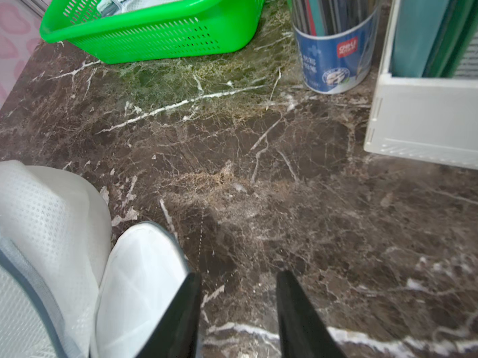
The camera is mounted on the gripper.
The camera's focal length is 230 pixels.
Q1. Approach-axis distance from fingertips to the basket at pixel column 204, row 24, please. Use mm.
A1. 225 mm.

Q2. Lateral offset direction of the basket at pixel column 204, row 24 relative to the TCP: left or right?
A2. Left.

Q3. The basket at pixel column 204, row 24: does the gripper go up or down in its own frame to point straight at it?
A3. Up.

